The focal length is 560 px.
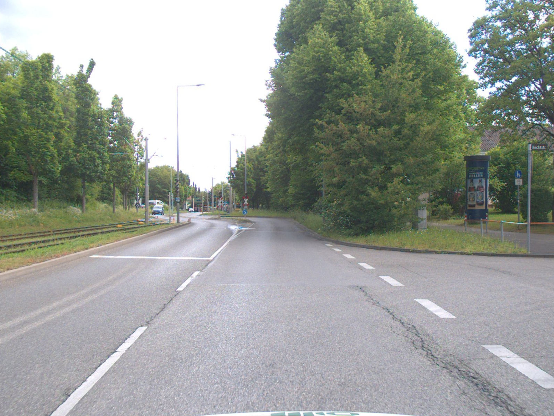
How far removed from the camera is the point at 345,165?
1055 inches

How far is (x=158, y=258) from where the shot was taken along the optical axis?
53.9 ft

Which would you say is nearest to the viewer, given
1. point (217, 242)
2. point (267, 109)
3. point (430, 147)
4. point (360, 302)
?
point (360, 302)

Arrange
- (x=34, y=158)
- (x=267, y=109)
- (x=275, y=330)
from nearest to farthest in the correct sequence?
(x=275, y=330) < (x=267, y=109) < (x=34, y=158)

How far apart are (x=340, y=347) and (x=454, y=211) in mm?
40397

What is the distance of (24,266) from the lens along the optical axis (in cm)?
1248

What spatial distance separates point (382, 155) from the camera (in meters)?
26.4

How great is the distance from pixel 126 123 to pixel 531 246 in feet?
154

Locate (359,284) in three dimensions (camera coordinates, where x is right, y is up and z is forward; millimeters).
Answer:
(1646, -1450, 11088)

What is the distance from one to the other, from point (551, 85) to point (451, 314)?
23.8 metres

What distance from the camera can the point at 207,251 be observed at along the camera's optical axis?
1913 cm

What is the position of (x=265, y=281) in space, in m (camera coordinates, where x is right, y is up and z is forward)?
(-0.24, -1.42, 11.37)

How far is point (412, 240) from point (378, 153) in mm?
5987

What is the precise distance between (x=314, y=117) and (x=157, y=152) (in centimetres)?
2251

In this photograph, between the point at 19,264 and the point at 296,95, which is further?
the point at 296,95

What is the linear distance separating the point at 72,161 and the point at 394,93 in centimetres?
3085

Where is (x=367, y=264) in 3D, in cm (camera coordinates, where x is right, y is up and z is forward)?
(240, -143, 1484)

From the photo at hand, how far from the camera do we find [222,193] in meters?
64.9

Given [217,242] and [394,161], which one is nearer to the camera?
[217,242]

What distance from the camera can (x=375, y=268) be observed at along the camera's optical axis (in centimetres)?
1390

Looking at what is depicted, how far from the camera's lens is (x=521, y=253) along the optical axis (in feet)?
59.4

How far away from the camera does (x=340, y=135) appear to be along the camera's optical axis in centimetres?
3111

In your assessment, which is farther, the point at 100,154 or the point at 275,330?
the point at 100,154
